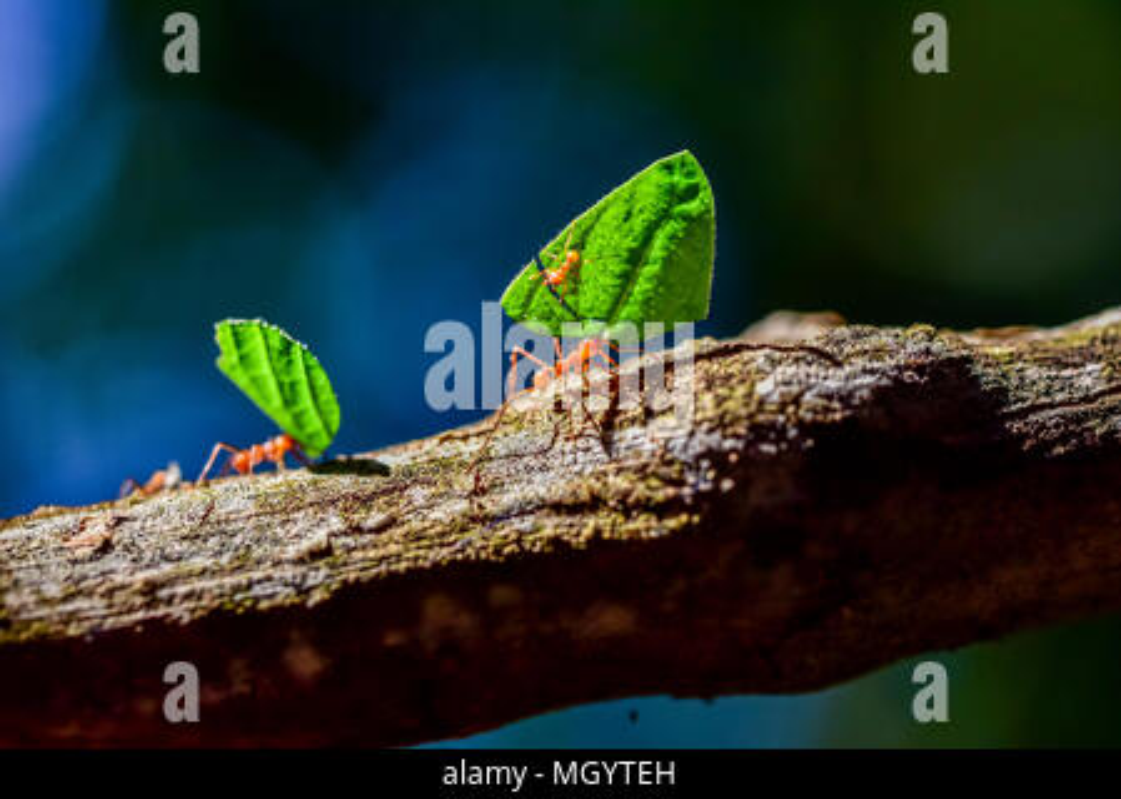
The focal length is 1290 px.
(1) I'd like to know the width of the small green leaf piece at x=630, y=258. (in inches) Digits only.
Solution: 0.4
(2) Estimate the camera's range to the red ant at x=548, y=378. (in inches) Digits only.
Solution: 3.6
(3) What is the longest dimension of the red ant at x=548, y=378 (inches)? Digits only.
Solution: 0.5
